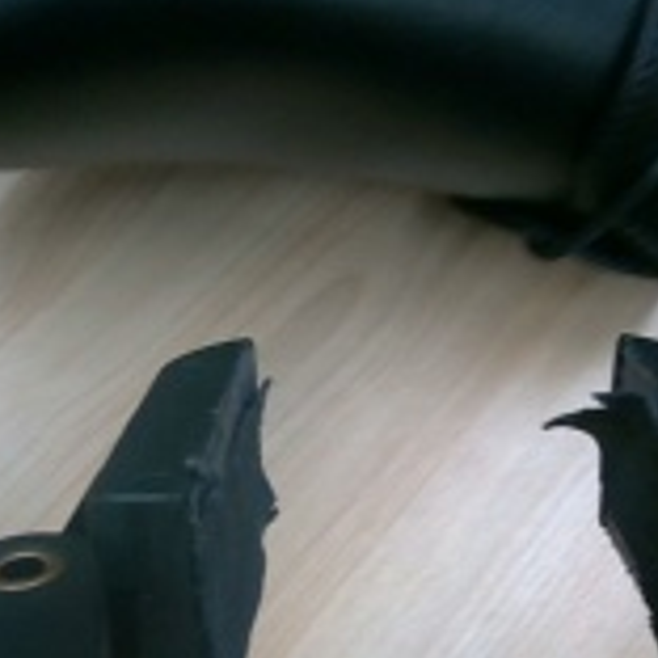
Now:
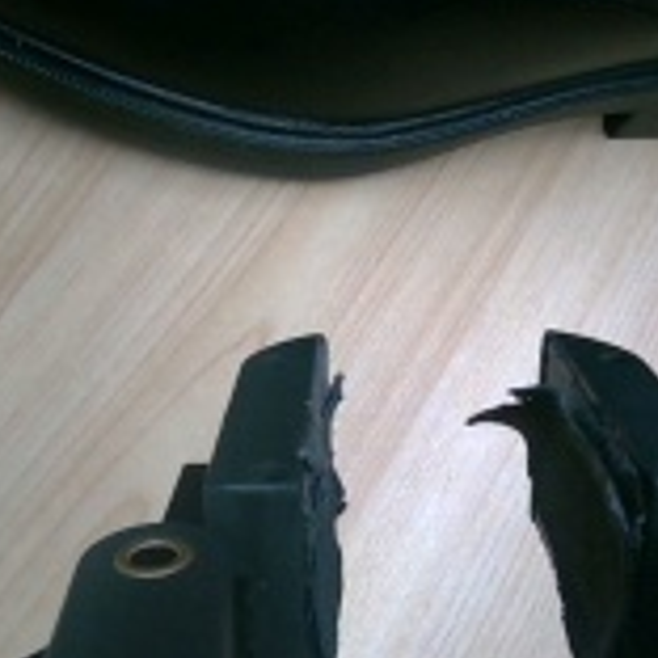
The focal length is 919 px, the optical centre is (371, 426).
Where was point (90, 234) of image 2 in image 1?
hidden
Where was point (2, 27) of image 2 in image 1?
out of view
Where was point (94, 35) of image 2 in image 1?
out of view
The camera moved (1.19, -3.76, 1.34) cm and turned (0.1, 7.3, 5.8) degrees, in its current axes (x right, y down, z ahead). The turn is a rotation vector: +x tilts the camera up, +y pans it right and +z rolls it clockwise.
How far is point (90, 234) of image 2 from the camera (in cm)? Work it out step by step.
In image 1: hidden, so can't triangulate
Depth ≈ 20.6 cm
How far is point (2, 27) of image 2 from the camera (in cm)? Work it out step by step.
In image 1: out of view, so can't triangulate
Depth ≈ 19.2 cm
